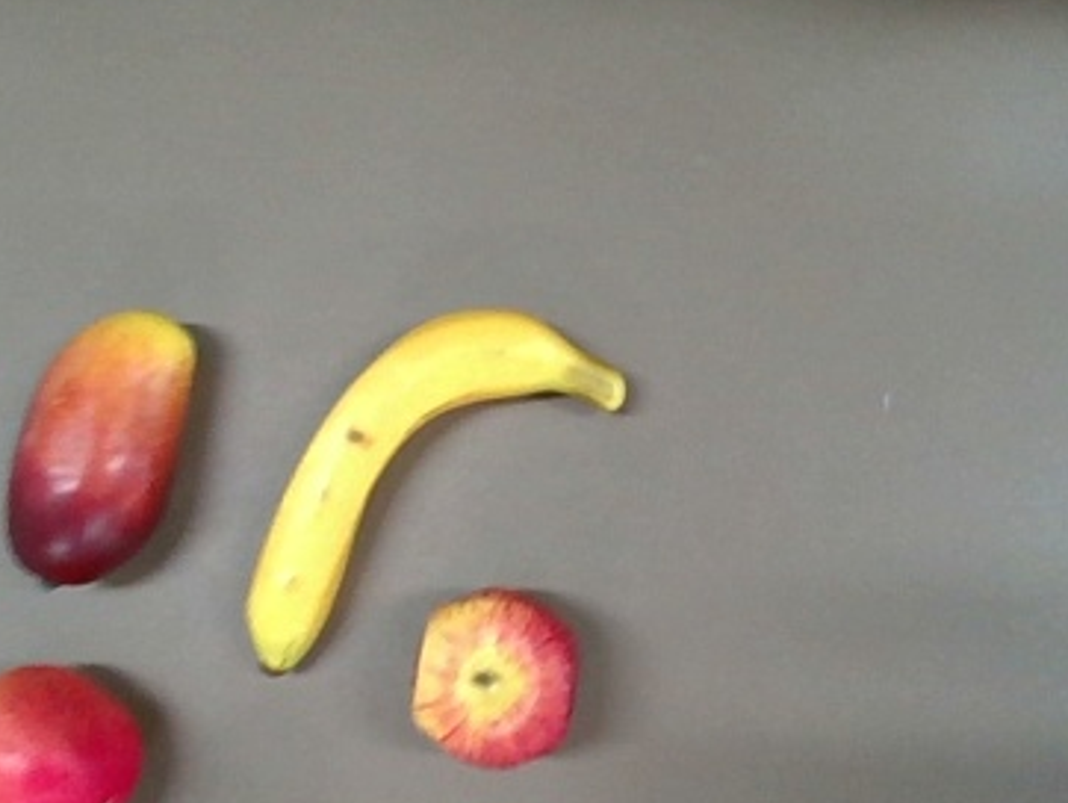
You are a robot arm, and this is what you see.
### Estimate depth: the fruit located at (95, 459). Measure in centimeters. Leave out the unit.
46.2

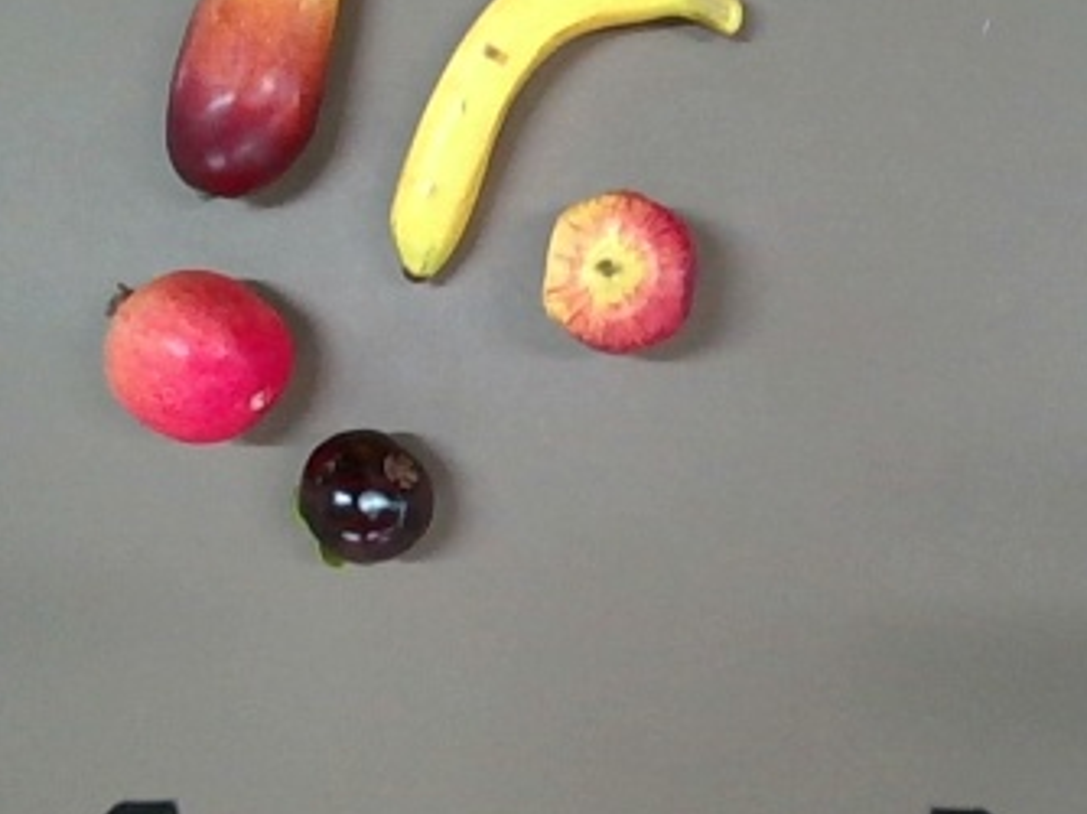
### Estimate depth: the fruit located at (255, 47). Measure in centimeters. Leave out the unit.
55.2

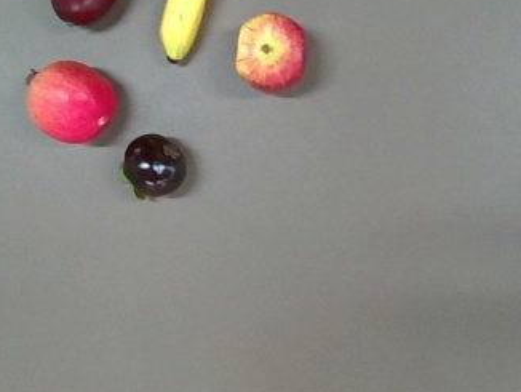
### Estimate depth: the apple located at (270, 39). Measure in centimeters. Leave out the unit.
54.3

